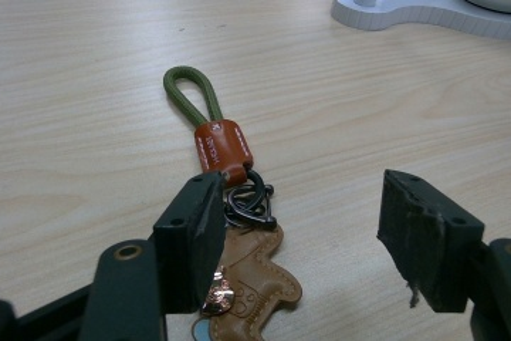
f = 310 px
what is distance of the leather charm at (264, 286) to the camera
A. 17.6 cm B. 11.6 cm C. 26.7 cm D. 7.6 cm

B.

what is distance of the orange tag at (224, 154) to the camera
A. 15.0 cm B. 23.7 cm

A.

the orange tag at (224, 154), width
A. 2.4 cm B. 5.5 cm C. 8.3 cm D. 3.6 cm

A.

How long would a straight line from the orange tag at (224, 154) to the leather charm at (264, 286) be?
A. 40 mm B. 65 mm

B.

